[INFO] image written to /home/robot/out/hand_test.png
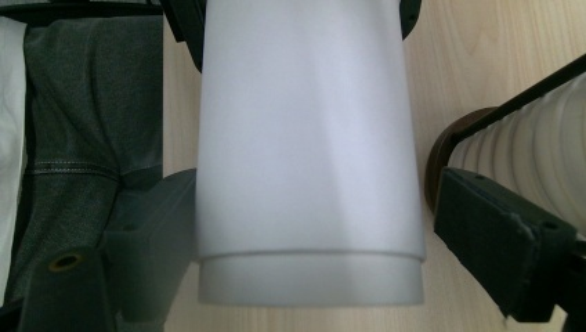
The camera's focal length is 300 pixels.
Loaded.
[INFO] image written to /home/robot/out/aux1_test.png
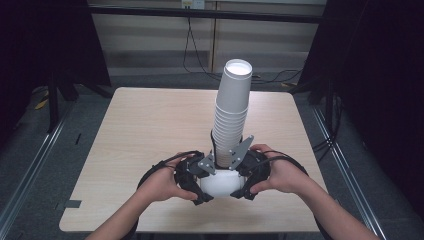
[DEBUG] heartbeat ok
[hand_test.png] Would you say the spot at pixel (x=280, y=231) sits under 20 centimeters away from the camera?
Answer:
Yes
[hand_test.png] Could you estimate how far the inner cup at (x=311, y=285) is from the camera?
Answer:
About 7.8 centimeters from the camera.
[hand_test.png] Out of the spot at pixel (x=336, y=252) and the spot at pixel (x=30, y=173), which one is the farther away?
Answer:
That would be the spot at pixel (x=30, y=173).
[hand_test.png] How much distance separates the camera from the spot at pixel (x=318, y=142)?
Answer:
Estimated at 6.9 centimeters.
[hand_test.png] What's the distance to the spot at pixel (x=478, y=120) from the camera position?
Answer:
Estimated at 18.0 centimeters.
